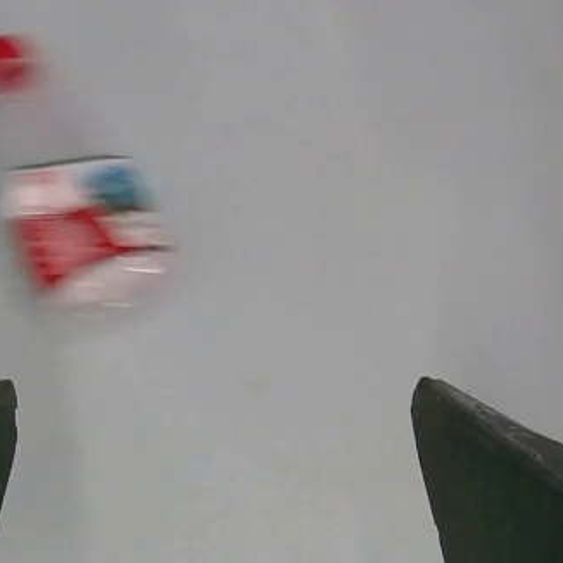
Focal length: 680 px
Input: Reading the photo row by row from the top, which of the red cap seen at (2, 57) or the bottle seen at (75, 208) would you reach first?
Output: the red cap
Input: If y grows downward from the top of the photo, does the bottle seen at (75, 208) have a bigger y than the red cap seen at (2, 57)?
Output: yes
